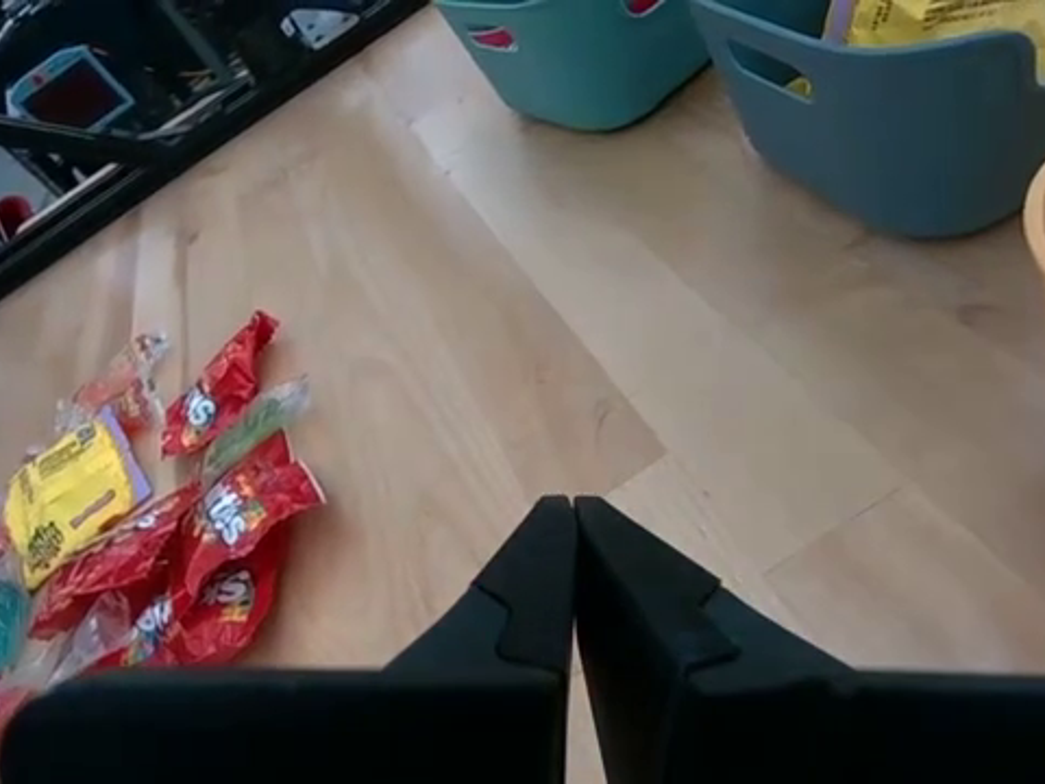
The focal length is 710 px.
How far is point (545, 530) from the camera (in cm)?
9.0
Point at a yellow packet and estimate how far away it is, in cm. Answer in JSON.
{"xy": [79, 486], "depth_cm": 35.8}
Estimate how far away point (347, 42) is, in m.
0.65
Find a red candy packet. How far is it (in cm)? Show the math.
Position in the image: (205, 410)
Edges: (165, 455), (278, 328)
Size in the image = √((278 - 165)² + (455 - 328)²) = 170 px
True size ≈ 8.9 cm
Depth = focal length · true size / size in the image = 710 · 8.9 / 170 = 37.2 cm
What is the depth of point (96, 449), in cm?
37.4
